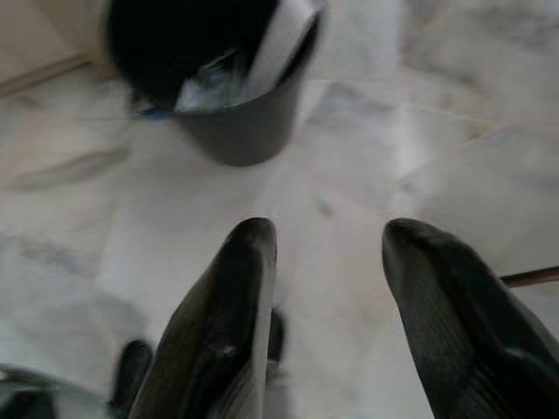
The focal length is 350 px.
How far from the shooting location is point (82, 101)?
804 mm

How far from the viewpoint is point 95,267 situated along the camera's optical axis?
694mm

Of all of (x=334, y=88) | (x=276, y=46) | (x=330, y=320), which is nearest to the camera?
(x=276, y=46)

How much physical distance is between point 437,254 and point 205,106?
0.67 m

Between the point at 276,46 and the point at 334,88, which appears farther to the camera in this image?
the point at 334,88

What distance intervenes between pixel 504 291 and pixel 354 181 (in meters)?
0.65

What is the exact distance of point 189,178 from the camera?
756 millimetres

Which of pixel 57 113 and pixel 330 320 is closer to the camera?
pixel 330 320

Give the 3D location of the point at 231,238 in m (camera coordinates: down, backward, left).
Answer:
(0.008, -0.078, 0.010)

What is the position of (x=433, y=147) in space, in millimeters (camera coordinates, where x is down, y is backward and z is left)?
(-117, -744, -330)

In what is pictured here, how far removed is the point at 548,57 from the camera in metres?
0.80

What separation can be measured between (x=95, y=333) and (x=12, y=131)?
503 mm

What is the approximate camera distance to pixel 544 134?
2.536ft

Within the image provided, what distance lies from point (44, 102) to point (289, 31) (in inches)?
25.85

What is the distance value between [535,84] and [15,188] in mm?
1174

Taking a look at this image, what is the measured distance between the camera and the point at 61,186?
764 millimetres

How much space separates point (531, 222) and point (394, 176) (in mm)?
318

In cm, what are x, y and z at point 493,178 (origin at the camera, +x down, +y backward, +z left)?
(-5.3, -74.9, -46.3)

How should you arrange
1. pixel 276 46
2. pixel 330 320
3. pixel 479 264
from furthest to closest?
pixel 330 320 > pixel 276 46 > pixel 479 264

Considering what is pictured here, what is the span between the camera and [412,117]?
2.489 feet

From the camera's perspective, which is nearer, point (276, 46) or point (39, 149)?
point (276, 46)

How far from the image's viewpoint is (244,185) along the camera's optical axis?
0.73 meters

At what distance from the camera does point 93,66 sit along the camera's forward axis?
32.21 inches
